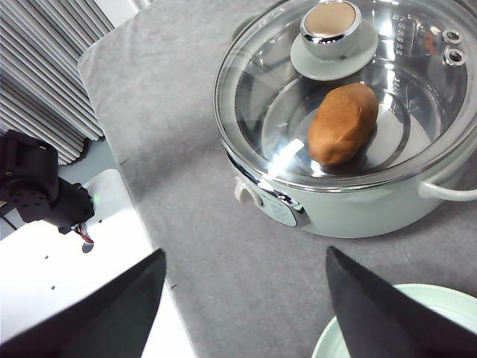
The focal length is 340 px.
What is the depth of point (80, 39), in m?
1.364
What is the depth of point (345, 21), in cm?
25.2
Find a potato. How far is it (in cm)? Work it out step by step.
Location: (343, 124)
Edges: (321, 164), (365, 85)
Apparent size = √((365 - 321)² + (164 - 85)²) = 90 px
Real size ≈ 9.0 cm
Distance from the camera = focal length × real size / apparent size = 340 × 9.0 / 90 = 34.0 cm
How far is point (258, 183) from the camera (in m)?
0.301
